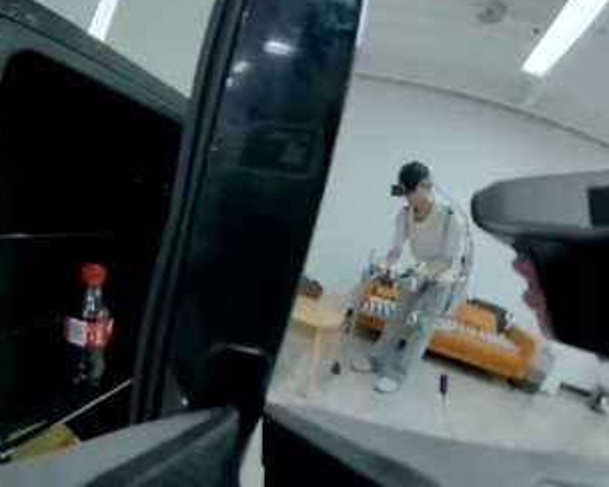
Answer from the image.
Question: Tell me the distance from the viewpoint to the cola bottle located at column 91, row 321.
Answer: 29.3 cm

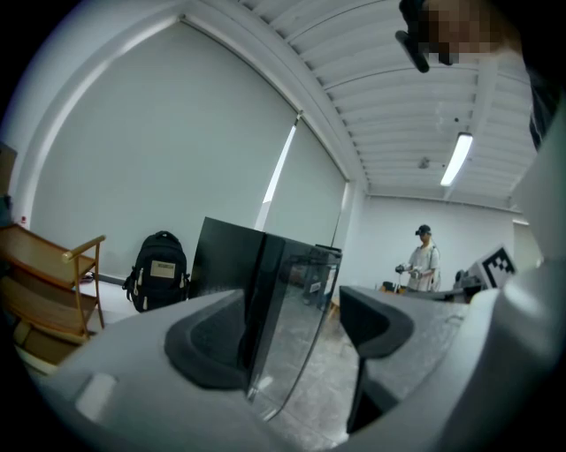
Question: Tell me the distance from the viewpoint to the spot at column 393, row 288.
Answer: 233.8 cm

